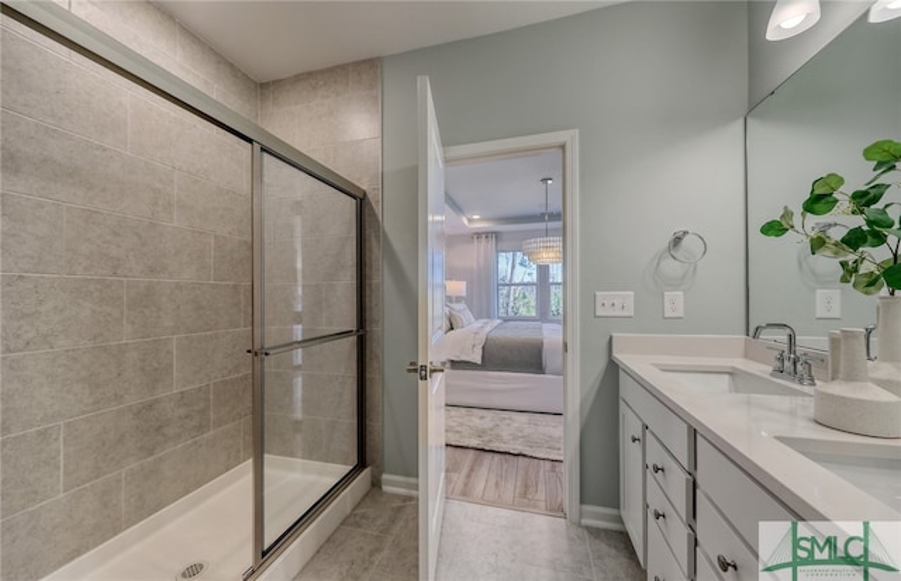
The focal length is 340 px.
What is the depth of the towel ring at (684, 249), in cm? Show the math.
Edge pixels: (666, 247), (708, 247)
Physical size ≈ 20.7 cm
Size in the image = 708 - 666 = 42 px
Distance from the camera = focal length * physical size / size in the image = 340 * 20.7 / 42 = 167.6 cm
